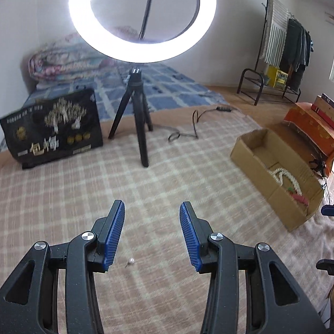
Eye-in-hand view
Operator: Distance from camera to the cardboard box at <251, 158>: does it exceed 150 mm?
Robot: Yes
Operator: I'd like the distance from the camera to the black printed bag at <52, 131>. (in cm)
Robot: 28.9 cm.
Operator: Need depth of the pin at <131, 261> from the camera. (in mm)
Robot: Approximately 215 mm.
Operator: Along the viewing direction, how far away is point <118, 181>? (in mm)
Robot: It's about 318 mm away.
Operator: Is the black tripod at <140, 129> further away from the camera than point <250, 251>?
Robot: Yes
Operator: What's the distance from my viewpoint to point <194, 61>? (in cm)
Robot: Around 152.8 cm.
